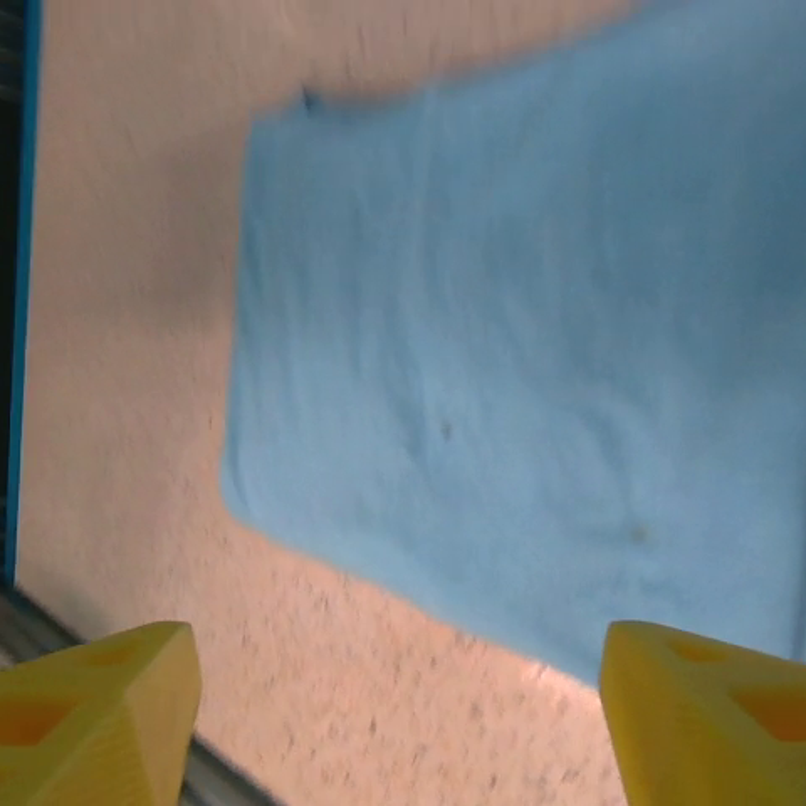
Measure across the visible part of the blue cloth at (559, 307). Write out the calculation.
True size ~ 20.3 cm
Opposite edges: (533, 656), (580, 41)
Size in pixels = sqrt((580 - 533)**2 + (656 - 41)**2) = 617 px
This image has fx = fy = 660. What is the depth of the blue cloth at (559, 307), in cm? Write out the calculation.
Distance from the camera = focal length * true size / size in pixels = 660 * 20.3 / 617 = 21.7 cm
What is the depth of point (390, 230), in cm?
25.8
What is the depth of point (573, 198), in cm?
20.7
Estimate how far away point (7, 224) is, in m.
0.684
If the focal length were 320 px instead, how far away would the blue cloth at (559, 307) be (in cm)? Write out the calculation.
Distance from the camera = focal length * true size / size in pixels = 320 * 20.3 / 617 = 10.5 cm
